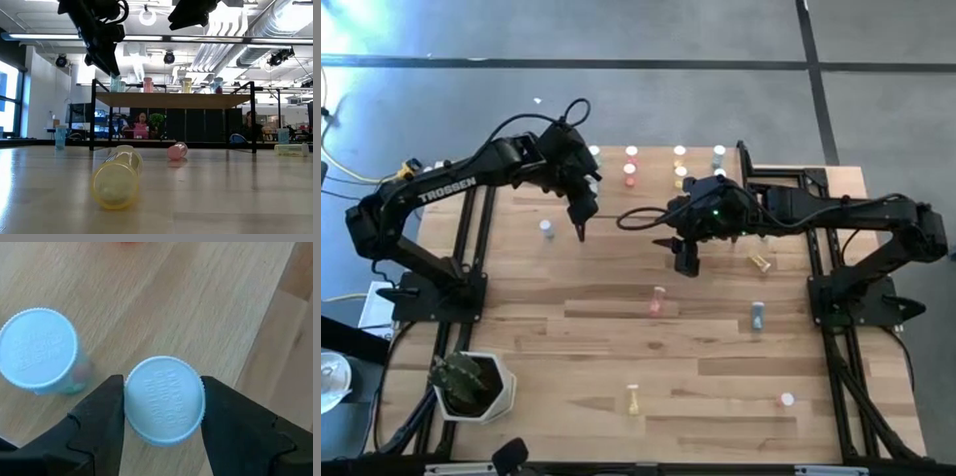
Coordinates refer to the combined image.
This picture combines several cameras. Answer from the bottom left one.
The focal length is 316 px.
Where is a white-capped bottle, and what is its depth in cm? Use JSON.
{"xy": [163, 400], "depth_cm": 9.5}
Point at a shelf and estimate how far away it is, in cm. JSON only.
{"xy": [215, 275], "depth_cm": 17.1}
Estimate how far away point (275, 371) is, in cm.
30.3
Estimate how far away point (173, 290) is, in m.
0.168
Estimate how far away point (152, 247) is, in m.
0.174
